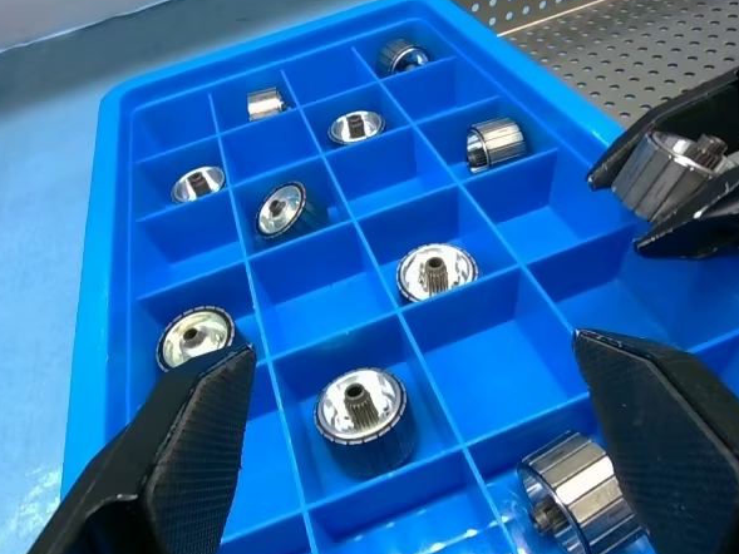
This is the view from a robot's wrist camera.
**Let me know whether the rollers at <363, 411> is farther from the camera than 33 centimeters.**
No

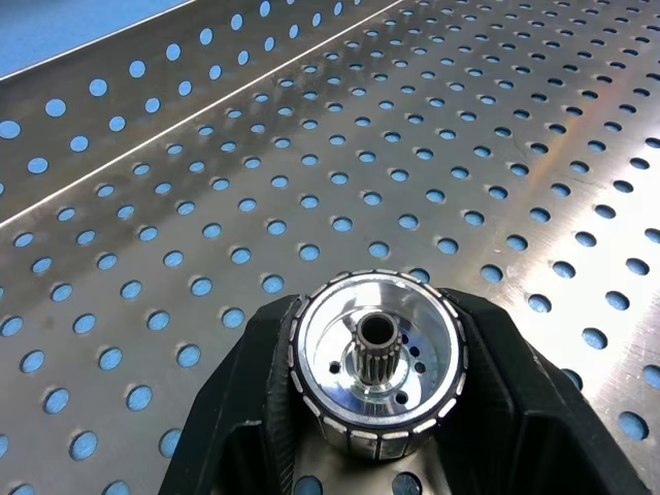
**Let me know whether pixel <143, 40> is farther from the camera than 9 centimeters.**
Yes

